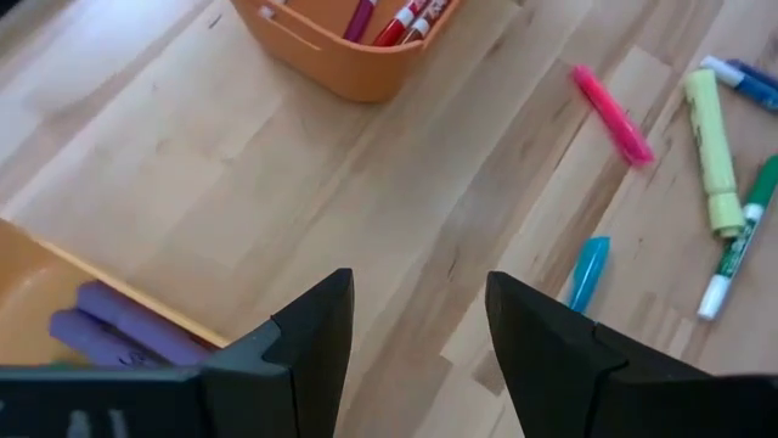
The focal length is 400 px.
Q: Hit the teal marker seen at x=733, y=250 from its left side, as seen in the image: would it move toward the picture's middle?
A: no
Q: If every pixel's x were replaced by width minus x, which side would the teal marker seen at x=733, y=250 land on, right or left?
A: left
